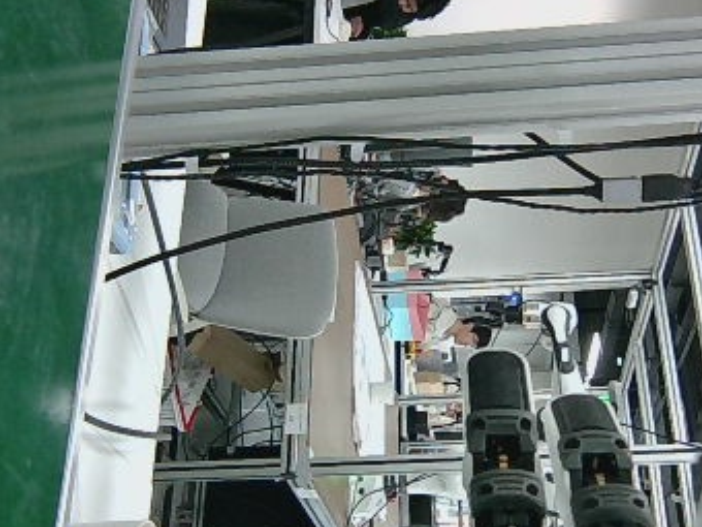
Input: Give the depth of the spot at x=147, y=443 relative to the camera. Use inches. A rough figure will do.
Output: That's 49 in.
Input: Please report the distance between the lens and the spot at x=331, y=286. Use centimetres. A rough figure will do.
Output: Around 205 cm.
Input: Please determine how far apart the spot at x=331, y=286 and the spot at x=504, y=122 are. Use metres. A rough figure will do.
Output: Just about 1.47 m.
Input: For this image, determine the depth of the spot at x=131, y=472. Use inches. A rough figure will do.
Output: The camera is 46 in from the spot at x=131, y=472.
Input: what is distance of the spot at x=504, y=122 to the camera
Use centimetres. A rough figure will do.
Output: The depth is 59 cm.
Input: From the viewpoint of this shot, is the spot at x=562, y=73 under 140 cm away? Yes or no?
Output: Yes.
